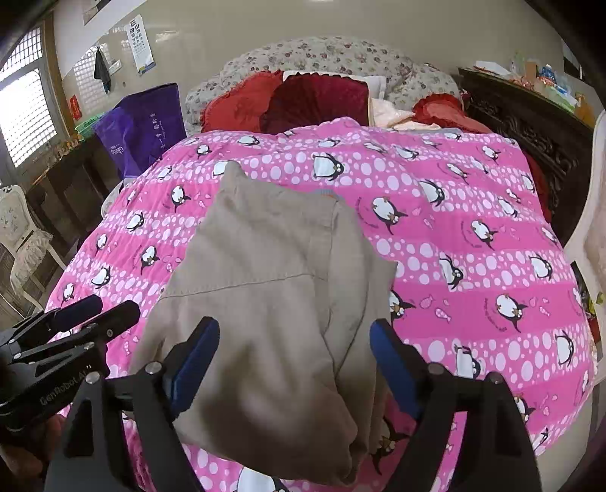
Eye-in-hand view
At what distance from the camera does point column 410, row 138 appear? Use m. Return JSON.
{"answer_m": 0.440}
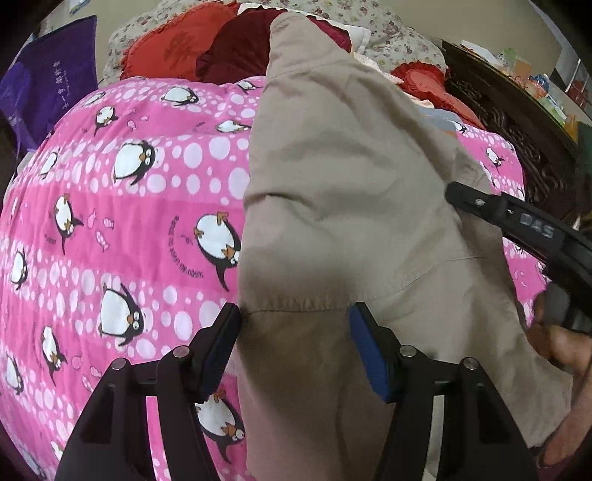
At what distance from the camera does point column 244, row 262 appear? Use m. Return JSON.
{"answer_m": 0.121}
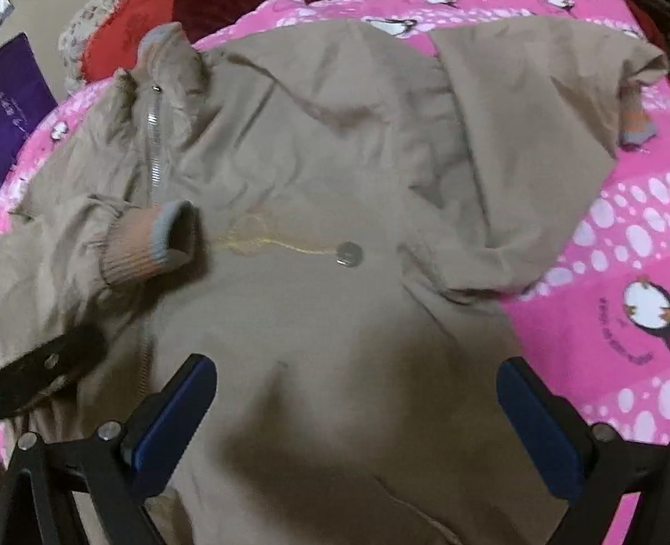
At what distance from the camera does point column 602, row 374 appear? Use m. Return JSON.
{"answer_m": 0.140}
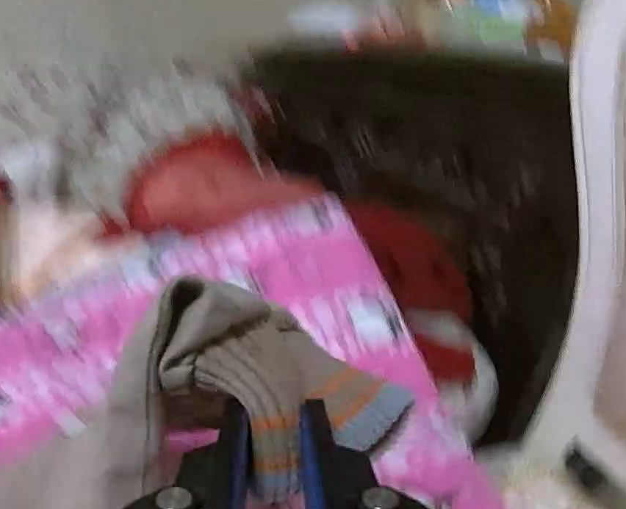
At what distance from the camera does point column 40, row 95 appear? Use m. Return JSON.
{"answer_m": 0.714}
